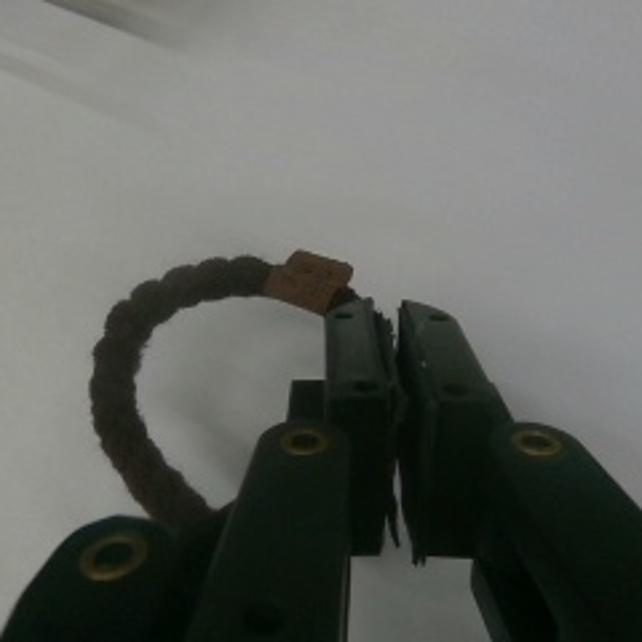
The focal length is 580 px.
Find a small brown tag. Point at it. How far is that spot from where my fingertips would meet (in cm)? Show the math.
Where the fingertips would meet: at (373, 365), depth ≈ 11.2 cm
Small brown tag: at (306, 282), depth ≈ 9.9 cm
Ahead = object depth − fingertip depth = 9.9 − 11.2 = -1.3 cm
Right of the fingertips ≈ -1.2 cm
Down from the fingertips ≈ -1.5 cm
Total distance = √(ahead² + right² + down²) = √((-1.3)² + (-1.2)² + (-1.5)²) = 2.3 cm
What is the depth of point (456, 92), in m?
0.22
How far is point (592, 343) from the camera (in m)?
0.17
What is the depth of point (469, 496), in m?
0.08
